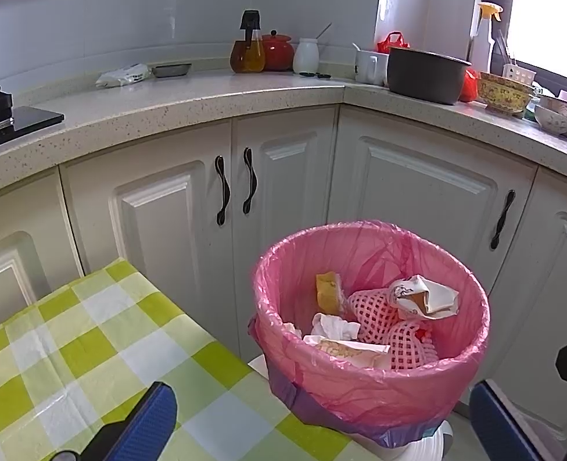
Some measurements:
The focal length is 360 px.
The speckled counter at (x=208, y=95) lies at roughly 0.52m from the camera.
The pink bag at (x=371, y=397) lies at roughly 0.25m from the camera.
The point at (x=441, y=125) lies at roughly 0.61m from the camera.
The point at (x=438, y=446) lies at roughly 0.38m from the camera.
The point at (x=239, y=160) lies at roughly 0.64m from the camera.
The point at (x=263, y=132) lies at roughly 0.65m from the camera.
